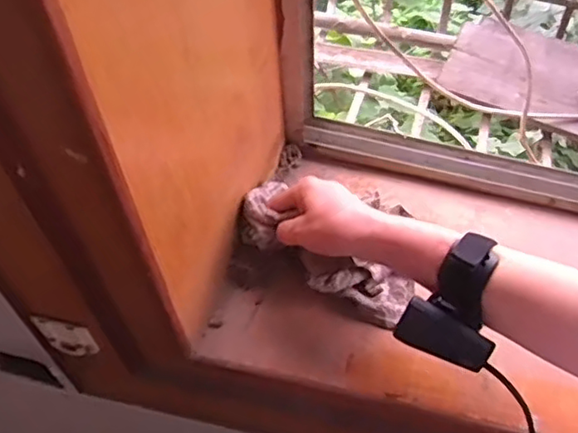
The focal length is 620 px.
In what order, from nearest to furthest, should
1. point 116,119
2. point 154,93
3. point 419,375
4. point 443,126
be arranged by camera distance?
point 116,119
point 154,93
point 419,375
point 443,126

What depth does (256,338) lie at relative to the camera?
51.3cm

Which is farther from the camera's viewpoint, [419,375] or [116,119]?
[419,375]

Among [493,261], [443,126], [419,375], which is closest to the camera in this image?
[493,261]

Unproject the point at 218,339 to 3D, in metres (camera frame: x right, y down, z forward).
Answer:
(-0.053, 0.099, 0.517)

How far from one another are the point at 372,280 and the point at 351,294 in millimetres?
22

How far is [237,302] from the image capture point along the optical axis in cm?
54.2

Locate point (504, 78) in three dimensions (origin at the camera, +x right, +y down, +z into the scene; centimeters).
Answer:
(33.2, -21.5, 90.9)

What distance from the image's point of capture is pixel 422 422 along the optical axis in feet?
1.601

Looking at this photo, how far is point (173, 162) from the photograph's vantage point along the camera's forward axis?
403 millimetres

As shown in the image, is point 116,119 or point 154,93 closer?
point 116,119

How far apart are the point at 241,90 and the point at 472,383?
0.296 m

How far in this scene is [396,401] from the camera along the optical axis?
1.569 feet

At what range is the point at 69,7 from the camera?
271mm

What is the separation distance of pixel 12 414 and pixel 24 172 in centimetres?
95.8

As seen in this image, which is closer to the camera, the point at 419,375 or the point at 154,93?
the point at 154,93

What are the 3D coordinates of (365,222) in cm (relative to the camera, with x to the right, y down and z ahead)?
(5.7, 0.5, 45.3)

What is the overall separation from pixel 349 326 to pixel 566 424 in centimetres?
19.1

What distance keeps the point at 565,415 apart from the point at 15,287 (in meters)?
0.424

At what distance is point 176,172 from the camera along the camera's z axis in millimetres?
409

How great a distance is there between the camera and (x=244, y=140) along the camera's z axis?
51.9 centimetres

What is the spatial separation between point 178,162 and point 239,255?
15.3cm

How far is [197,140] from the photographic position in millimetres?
429
